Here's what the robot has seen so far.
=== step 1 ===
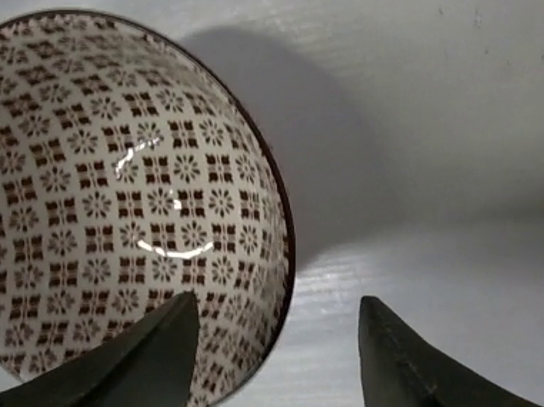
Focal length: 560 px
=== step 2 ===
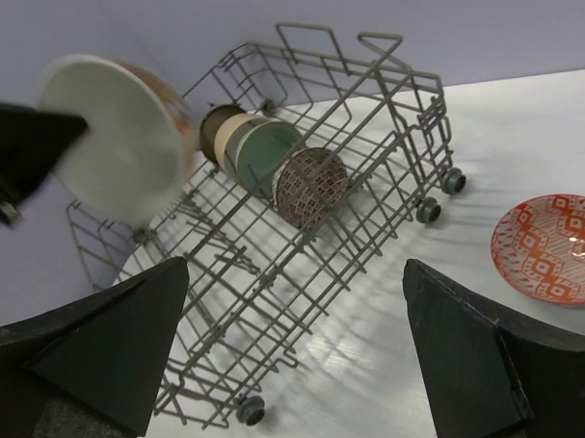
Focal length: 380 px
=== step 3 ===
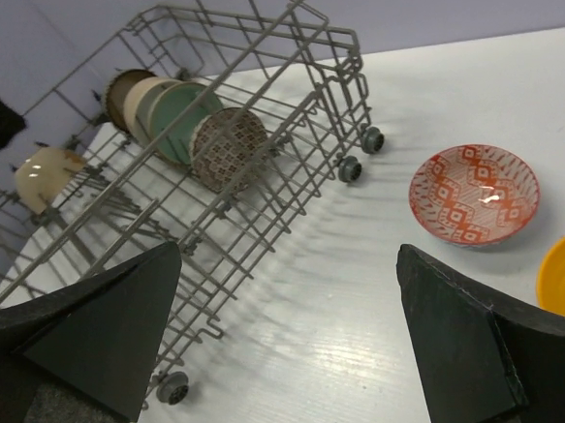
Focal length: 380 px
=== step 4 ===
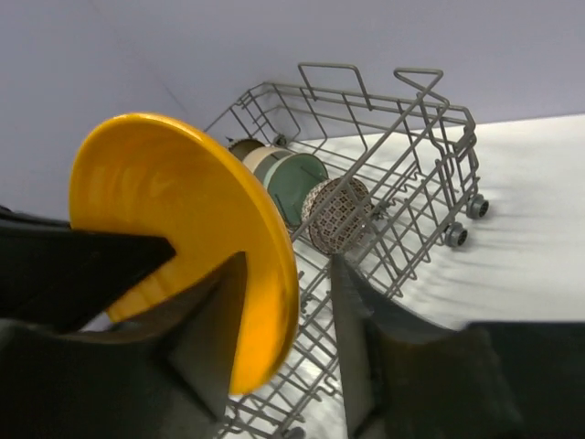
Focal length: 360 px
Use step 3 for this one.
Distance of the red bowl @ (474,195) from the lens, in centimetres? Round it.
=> 41 centimeters
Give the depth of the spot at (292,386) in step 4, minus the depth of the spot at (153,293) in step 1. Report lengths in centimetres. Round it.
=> 27 centimeters
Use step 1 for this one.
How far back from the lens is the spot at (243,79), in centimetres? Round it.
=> 19 centimeters
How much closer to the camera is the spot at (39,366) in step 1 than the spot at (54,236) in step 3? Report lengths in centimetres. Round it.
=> 51 centimeters
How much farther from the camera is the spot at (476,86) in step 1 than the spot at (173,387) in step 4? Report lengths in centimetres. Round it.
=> 10 centimeters
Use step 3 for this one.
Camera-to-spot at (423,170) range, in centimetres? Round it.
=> 40 centimeters
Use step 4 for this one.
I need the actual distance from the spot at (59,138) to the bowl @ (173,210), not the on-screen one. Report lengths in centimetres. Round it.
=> 64 centimeters
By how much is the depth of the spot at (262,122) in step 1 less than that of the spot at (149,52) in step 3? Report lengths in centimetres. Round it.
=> 53 centimeters
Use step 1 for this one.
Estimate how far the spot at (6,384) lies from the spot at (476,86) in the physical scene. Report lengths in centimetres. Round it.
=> 24 centimeters
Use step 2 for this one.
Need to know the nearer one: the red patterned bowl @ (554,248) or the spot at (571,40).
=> The red patterned bowl @ (554,248)
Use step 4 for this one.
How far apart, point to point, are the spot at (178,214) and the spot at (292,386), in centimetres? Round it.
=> 37 centimeters
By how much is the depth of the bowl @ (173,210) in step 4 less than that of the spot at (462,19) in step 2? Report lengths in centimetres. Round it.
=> 33 centimeters
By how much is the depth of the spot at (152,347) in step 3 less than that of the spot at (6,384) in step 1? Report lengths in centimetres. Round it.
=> 13 centimeters
